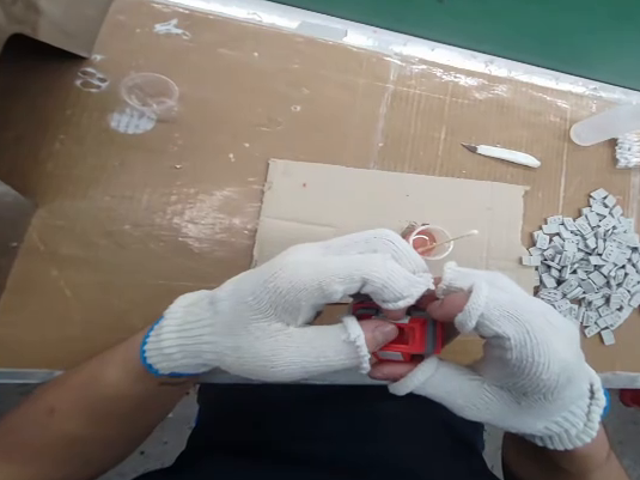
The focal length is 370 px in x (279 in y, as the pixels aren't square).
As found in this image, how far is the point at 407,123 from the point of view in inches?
13.11

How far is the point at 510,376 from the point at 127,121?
1.142 ft

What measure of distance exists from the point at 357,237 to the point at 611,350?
13.90 inches

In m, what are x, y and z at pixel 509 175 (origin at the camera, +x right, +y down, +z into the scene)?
(0.188, -0.084, 0.339)

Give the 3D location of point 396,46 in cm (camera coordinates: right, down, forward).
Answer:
(7.5, -25.1, 33.8)

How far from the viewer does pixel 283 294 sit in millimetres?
174

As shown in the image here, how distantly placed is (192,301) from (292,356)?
0.078 metres

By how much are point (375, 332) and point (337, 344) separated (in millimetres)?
19

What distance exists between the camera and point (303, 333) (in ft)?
0.598

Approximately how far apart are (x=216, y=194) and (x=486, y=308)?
0.808 feet

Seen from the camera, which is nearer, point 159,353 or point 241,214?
point 159,353

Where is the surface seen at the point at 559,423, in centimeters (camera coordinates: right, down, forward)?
(12.4, 12.6, 18.6)

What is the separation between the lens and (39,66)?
31.4 centimetres

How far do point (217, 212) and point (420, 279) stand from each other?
208mm

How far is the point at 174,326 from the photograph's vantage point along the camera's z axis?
21.5 centimetres

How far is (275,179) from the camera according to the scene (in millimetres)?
322

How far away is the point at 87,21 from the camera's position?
0.302 metres

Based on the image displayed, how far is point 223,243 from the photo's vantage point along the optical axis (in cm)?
32.5

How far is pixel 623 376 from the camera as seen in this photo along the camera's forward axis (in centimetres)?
35.3
